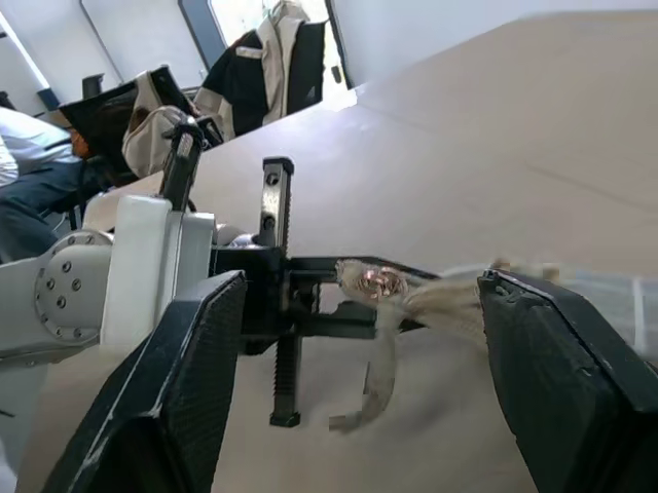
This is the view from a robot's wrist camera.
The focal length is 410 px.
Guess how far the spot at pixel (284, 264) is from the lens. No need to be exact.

16 cm

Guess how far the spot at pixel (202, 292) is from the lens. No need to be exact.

8 cm

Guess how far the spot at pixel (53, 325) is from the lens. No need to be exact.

16 cm

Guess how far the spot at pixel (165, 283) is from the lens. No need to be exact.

13 cm

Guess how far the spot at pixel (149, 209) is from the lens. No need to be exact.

13 cm

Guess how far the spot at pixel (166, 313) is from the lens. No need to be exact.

7 cm

